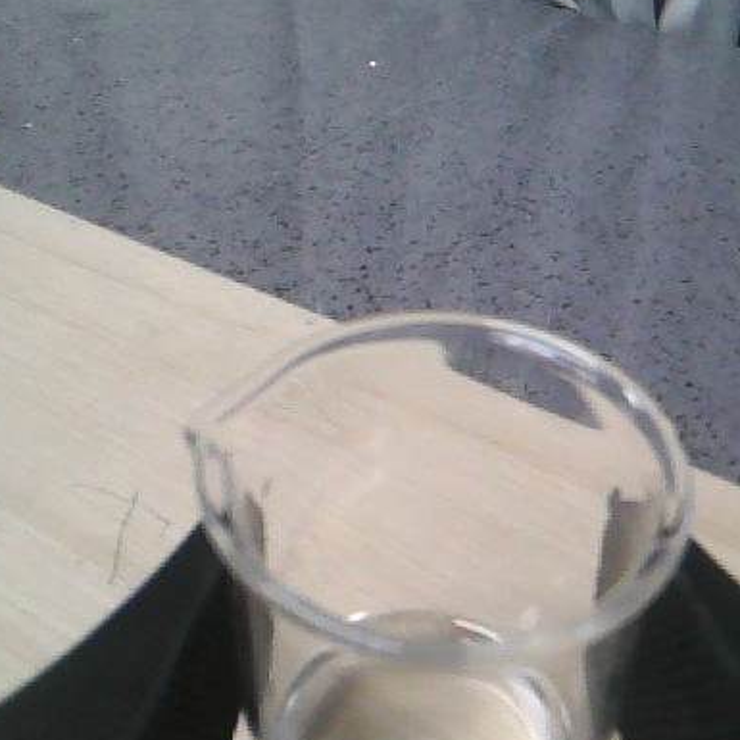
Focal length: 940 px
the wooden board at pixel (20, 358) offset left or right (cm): left by 9
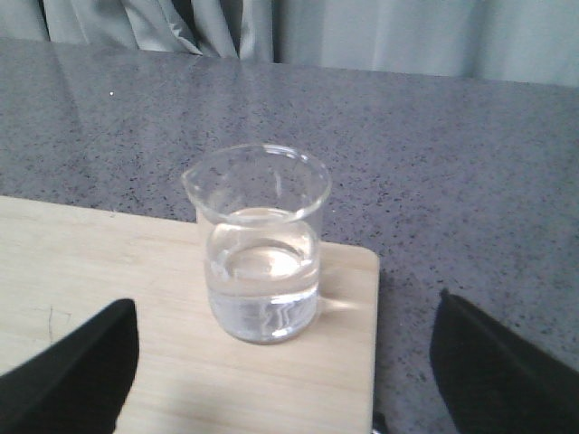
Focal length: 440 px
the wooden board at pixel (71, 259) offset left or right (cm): left by 10
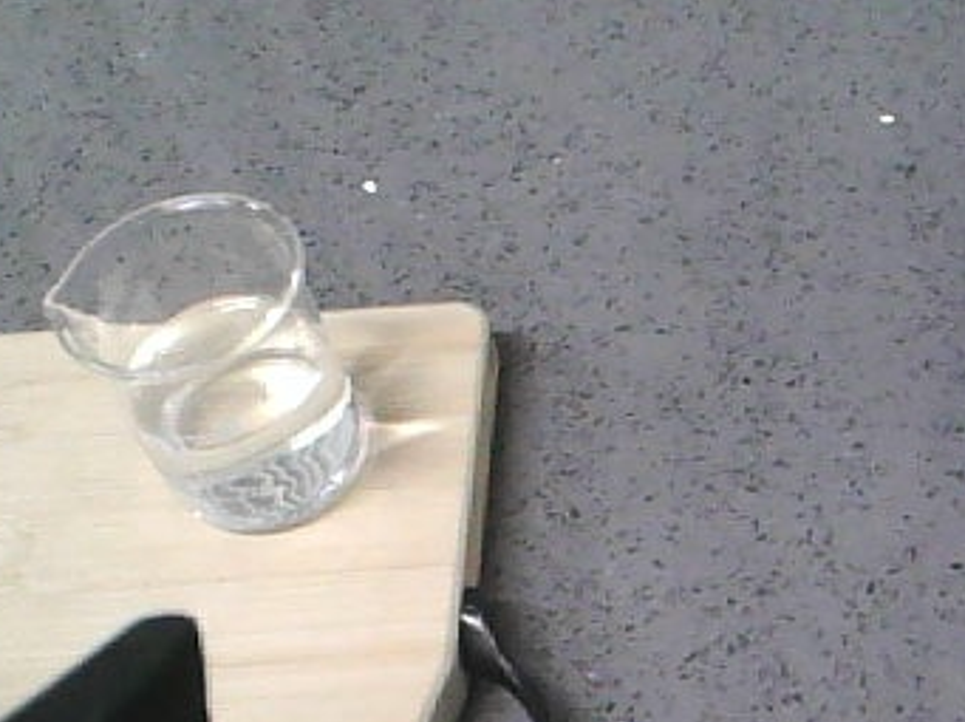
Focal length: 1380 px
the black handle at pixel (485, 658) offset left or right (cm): left by 4
